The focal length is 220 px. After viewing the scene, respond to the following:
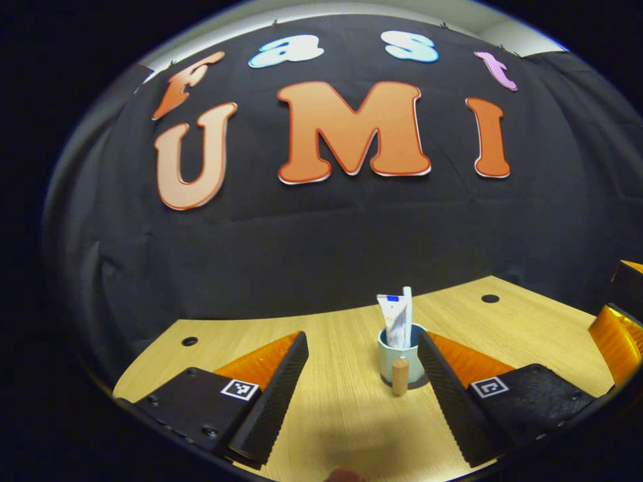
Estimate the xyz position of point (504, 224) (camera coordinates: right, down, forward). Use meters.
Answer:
(0.500, -0.057, 0.433)

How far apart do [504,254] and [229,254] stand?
74.9 centimetres

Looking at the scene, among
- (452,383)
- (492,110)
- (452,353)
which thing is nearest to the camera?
(452,383)

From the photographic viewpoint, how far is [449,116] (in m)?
0.37

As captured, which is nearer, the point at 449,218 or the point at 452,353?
the point at 452,353

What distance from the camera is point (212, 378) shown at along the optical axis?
0.07m

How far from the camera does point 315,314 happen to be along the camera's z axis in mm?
519

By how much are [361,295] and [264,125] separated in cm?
50.6

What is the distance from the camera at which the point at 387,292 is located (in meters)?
0.49

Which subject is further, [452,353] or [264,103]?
[264,103]

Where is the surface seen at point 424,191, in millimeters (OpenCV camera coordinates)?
(224, -126, 420)

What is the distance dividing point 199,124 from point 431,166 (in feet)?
1.88

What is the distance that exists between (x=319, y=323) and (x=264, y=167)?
42.0 centimetres

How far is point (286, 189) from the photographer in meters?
0.43

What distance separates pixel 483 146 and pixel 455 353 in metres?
0.57

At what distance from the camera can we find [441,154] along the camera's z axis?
397mm

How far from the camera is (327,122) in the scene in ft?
1.27

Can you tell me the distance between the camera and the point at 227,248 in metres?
0.47

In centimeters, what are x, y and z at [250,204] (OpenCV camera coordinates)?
(-15.6, -8.9, 44.1)

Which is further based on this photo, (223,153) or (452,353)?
(223,153)

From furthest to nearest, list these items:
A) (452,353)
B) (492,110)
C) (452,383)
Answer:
(492,110) → (452,353) → (452,383)

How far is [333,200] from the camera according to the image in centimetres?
44.2

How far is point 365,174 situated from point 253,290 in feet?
1.33
